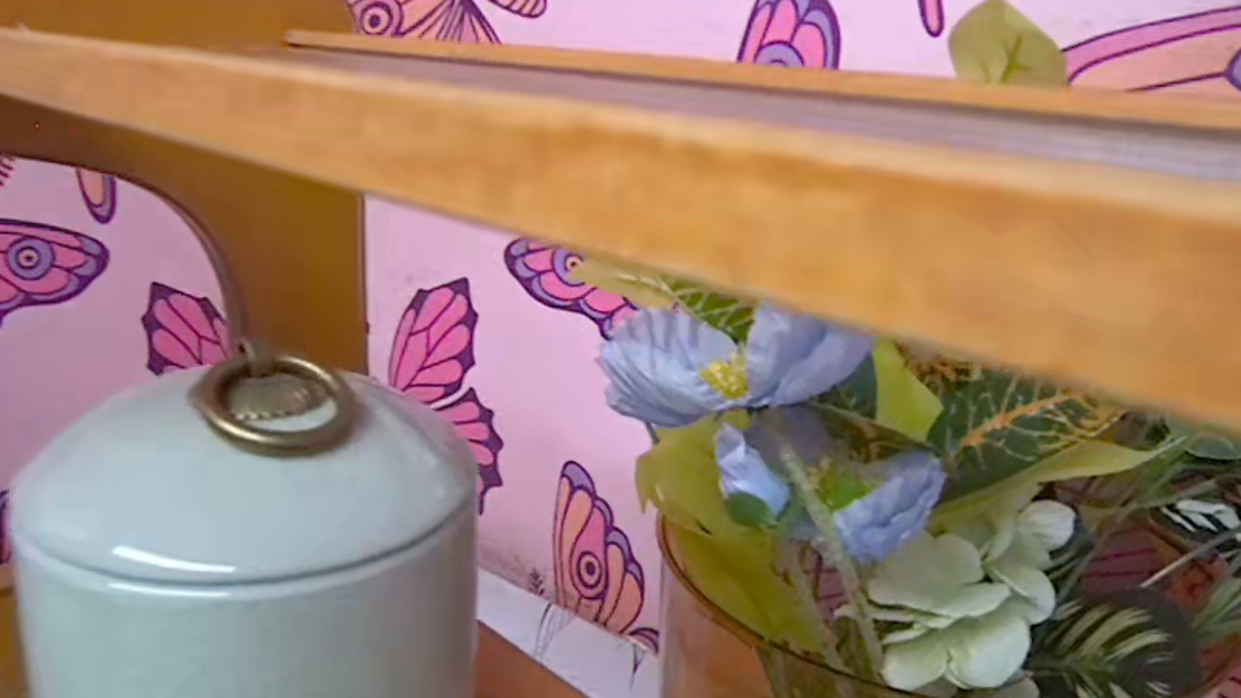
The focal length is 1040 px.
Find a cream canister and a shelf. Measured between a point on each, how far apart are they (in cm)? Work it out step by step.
Cream canister: pixel (246, 613), depth: about 14.7 cm
Shelf: pixel (1048, 226), depth: about 4.6 cm
Offset across the image: about 7.4 cm
Depth offset = 14.7 - 4.6 = 10.1 cm
Total distance = sqrt(offset across the image^2 + depth offset^2) = sqrt(7.4^2 + 10.1^2) = 12.5 cm
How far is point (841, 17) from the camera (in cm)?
46.8
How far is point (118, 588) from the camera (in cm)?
14.6
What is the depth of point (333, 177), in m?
0.089
